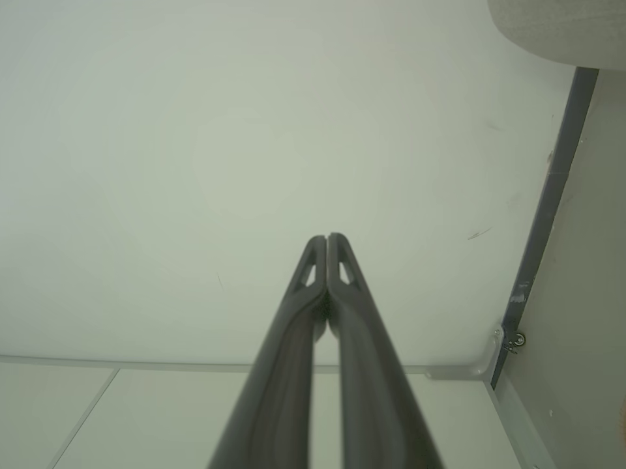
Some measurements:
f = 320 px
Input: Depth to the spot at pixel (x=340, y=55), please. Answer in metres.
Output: around 0.678 metres
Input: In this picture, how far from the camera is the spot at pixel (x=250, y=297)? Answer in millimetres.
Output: around 971 millimetres
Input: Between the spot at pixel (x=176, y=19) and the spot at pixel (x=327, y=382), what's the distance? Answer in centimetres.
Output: around 99.7 centimetres
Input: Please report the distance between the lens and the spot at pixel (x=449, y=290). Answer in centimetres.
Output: around 95.0 centimetres
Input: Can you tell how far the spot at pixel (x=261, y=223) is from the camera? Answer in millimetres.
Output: around 857 millimetres
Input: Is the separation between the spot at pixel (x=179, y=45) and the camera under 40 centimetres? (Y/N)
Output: N
